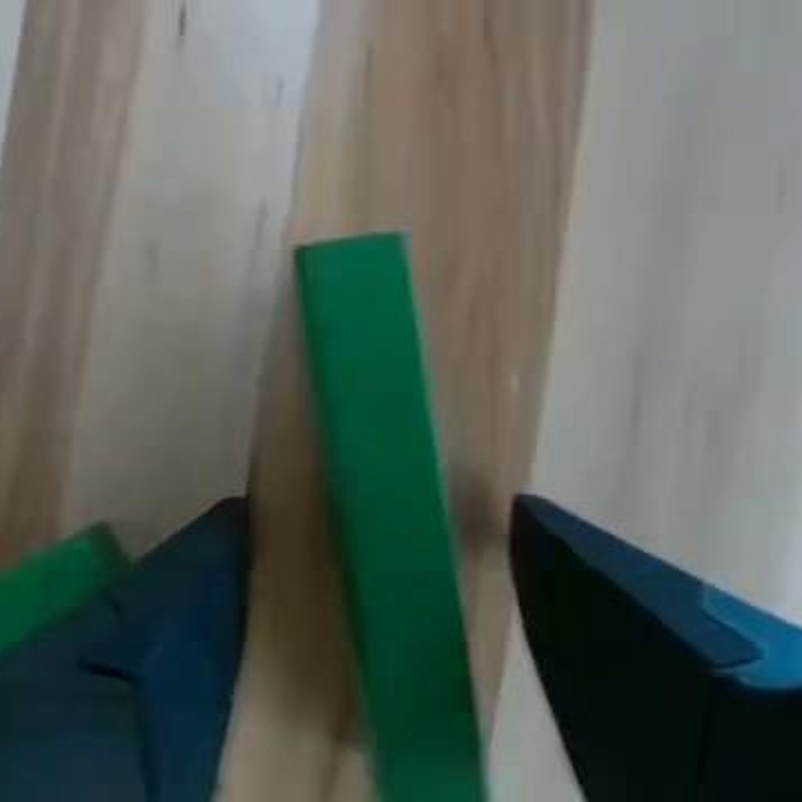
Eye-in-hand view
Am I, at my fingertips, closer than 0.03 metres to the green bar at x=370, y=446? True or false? True
